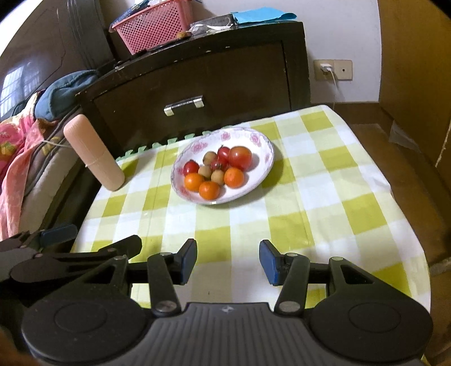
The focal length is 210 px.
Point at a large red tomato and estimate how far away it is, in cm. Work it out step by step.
Position in the image: (240, 155)
Opposite edges: (228, 158), (252, 158)
Apparent size = 252 - 228 = 24 px
Physical size: about 3.9 cm
Distance = focal length * physical size / apparent size = 210 * 3.9 / 24 = 34.1 cm
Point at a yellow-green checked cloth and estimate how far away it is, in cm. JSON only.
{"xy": [324, 201], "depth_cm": 28.9}
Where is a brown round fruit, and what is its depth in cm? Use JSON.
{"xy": [218, 174], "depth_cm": 34.6}
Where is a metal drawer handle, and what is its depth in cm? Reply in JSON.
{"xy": [198, 100], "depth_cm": 41.0}
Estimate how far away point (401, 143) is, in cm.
62.7
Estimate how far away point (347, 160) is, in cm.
31.7
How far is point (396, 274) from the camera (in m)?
0.186
